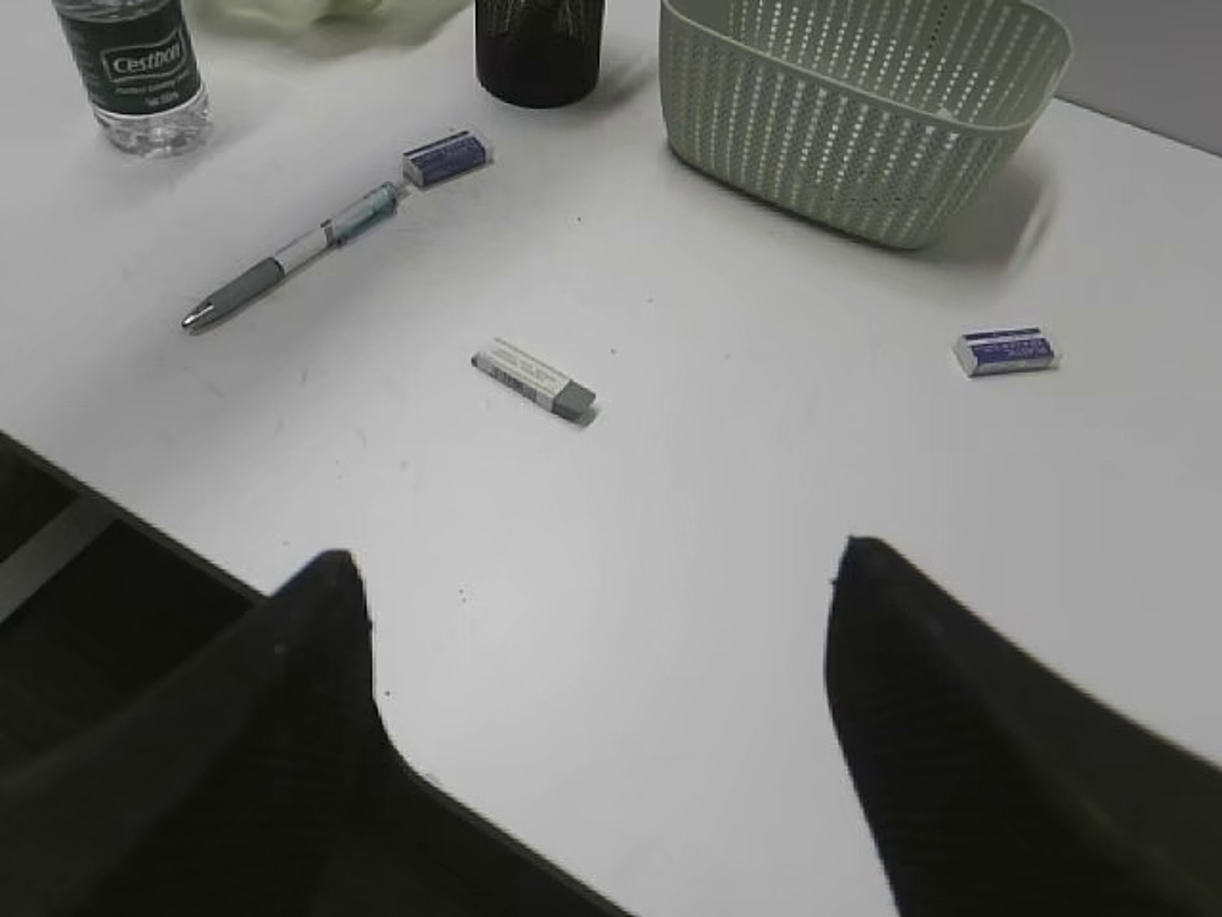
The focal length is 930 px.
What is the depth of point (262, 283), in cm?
45.7
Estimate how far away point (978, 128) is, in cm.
44.0
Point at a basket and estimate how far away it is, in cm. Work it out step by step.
Pixel: (863, 115)
Opposite edges: (667, 124), (1033, 124)
Size in the image = 1033 - 667 = 366 px
Actual size ≈ 19.0 cm
Distance = focal length × actual size / size in the image = 930 × 19.0 / 366 = 48.3 cm
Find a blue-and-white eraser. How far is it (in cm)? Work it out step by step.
Pixel: (1024, 348)
Opposite edges: (958, 357), (1054, 346)
Size in the image = √((1054 - 958)² + (357 - 346)²) = 97 px
Actual size ≈ 4.8 cm
Distance = focal length × actual size / size in the image = 930 × 4.8 / 97 = 46.0 cm
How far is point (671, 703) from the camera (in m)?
0.349
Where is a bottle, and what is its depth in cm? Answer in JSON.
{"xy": [134, 52], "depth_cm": 46.9}
